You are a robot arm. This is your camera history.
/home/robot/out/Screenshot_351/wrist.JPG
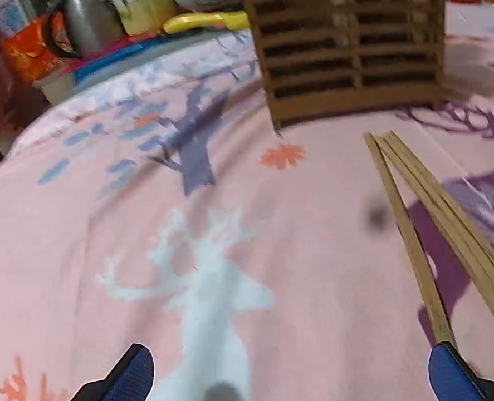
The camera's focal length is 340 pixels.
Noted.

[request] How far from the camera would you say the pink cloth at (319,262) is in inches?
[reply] 6.2
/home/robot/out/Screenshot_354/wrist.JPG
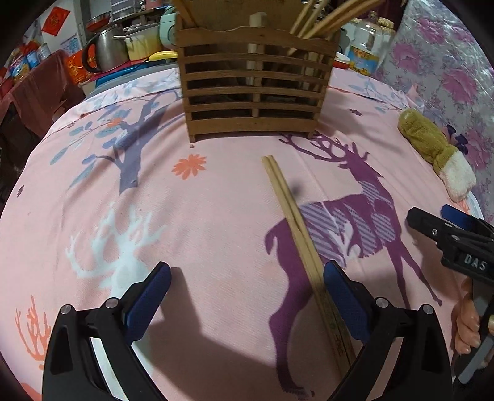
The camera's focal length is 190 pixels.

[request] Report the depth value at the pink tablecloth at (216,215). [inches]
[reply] 5.3
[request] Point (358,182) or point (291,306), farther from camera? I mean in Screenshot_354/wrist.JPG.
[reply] point (358,182)
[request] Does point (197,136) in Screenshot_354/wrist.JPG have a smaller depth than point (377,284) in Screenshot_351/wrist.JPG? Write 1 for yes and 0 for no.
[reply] 0
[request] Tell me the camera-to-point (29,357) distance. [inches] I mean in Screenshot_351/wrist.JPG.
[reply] 6.2
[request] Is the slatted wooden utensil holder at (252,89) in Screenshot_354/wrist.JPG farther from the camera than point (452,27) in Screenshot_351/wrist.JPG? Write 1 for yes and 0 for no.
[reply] 0
